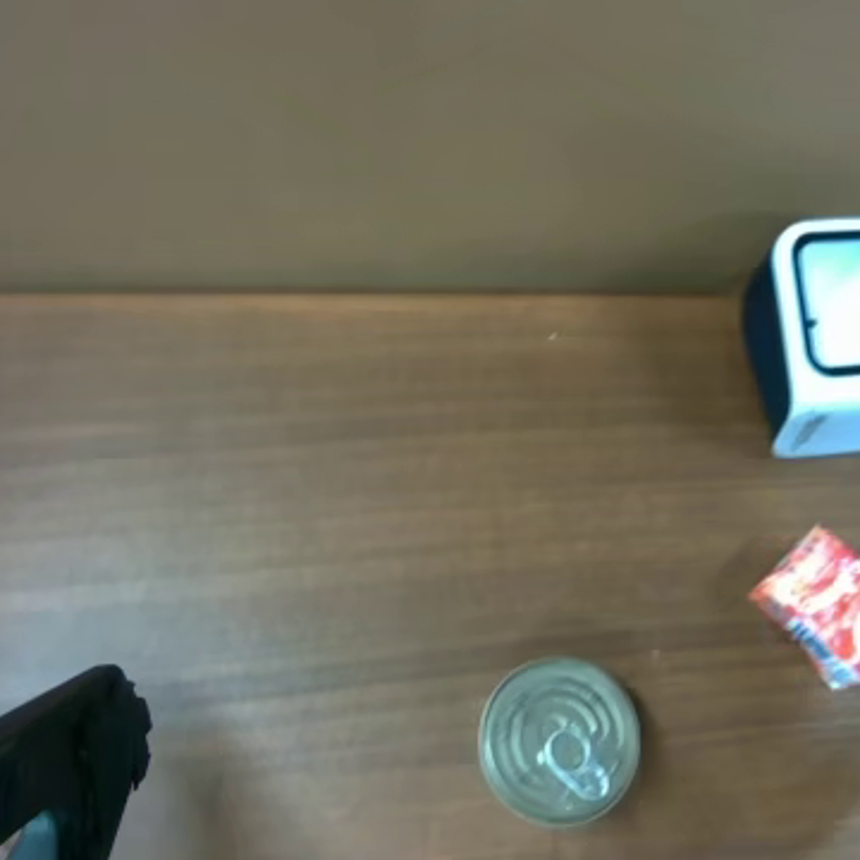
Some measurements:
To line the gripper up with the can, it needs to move 0.013 m right.
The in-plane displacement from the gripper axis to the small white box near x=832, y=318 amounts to 0.169 m right and 0.062 m down.
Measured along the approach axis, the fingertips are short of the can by 0.199 m.
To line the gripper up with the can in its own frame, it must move 0.213 m down.
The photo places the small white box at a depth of 0.433 m.
